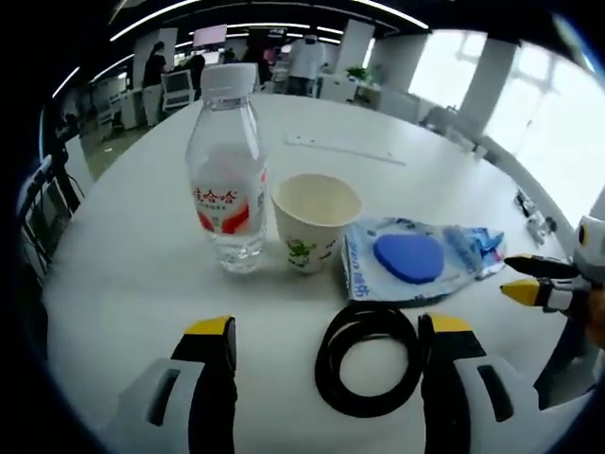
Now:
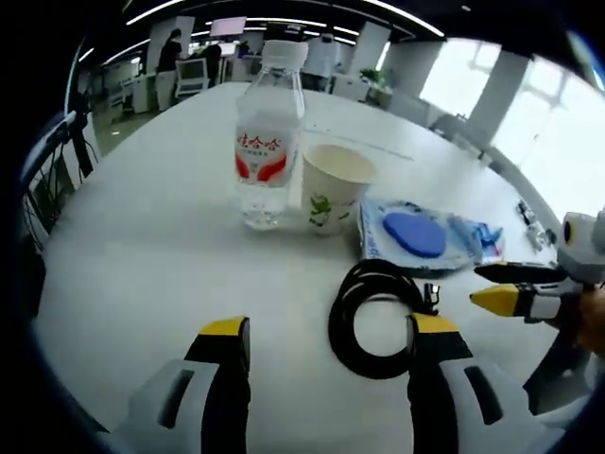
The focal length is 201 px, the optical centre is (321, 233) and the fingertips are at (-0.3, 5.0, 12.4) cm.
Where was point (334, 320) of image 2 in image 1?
[320, 370]
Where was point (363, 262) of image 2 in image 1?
[349, 304]
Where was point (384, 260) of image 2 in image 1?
[372, 300]
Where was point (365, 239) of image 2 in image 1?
[351, 277]
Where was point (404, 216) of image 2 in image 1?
[396, 237]
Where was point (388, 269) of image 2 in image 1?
[378, 306]
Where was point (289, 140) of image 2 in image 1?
[248, 188]
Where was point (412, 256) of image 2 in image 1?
[406, 285]
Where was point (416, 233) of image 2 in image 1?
[410, 256]
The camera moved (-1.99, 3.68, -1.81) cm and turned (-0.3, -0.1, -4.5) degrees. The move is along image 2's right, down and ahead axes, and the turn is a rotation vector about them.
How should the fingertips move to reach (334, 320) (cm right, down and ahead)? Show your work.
In image 1: (320, 370)
Lens distortion: too large to triangulate
Estimated depth ≈ 15.8 cm
Right of the camera ≈ 1.1 cm
Down from the camera ≈ 7.4 cm
From the fingertips = (right, down, depth) - fingertips = (1.1, 7.4, 15.8) - (-0.3, 5.0, 12.4) = (1.4, 2.4, 3.4) cm
Between the fingers? no
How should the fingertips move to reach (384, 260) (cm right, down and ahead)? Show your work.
In image 1: (372, 300)
Lens distortion: small
Without the rotation = (372, 300) rotated by (0.3, 0.1, 4.5) degrees = (367, 303)
Shift in y = 303 - 260 = 43 px
Pixels from centre = 303 - 233 = 70 px
Depth = (focal length · move down - pixels from centre · move ahead) / shift = (201 · 3.68 - 70 · (-1.81)) / 43 = (739.68 - (-126.7)) / 43 = 866.38 / 43 = 20.1 cm
Right of the camera ≈ 6.5 cm
Down from the camera ≈ 2.8 cm
From the fingertips = (right, down, depth) - fingertips = (6.5, 2.8, 20.1) - (-0.3, 5.0, 12.4) = (6.8, -2.2, 7.7) cm
Between the fingers? no
